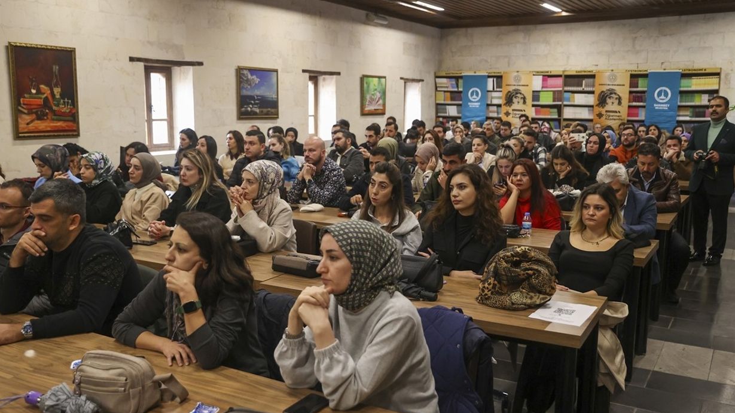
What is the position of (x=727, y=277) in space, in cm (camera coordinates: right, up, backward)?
(370, -72, -652)

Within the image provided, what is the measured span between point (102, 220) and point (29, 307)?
2302 mm

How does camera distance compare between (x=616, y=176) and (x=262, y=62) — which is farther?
(x=262, y=62)

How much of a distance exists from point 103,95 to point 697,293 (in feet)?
24.3

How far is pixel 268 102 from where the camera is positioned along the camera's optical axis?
1131 centimetres

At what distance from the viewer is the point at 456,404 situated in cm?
219

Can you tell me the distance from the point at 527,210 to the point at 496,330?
2269mm

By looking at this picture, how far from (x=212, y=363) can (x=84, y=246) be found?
887 millimetres

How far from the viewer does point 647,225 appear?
4.49 meters

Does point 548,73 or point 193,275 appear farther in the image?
point 548,73

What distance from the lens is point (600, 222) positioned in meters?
3.71

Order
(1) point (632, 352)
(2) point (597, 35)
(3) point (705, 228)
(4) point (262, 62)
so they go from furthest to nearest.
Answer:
(2) point (597, 35)
(4) point (262, 62)
(3) point (705, 228)
(1) point (632, 352)

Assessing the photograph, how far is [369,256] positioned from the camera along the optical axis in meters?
2.01

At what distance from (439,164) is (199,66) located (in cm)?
454

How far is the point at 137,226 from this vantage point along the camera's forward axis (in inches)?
192

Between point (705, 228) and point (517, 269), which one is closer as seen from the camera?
point (517, 269)

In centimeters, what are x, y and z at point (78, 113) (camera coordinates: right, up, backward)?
(-367, 117, -812)

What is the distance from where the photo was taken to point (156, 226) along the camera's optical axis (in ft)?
14.1

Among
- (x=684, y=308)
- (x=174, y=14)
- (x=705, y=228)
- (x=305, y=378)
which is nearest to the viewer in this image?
(x=305, y=378)

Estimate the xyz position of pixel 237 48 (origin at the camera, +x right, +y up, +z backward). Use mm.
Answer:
(-2163, 2630, -10607)

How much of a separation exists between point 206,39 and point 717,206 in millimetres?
7508

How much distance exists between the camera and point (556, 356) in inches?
125

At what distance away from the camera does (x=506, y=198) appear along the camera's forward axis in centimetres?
495
